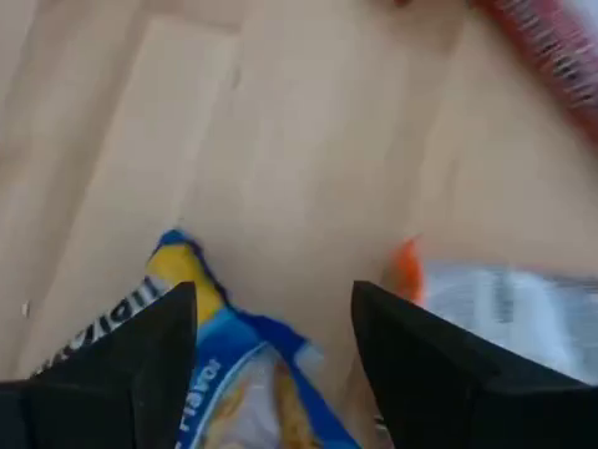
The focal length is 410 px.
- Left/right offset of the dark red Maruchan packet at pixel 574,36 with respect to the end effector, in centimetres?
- About 12.0 cm to the right.
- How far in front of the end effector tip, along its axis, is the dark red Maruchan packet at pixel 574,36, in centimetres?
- Looks like 7.8 cm.
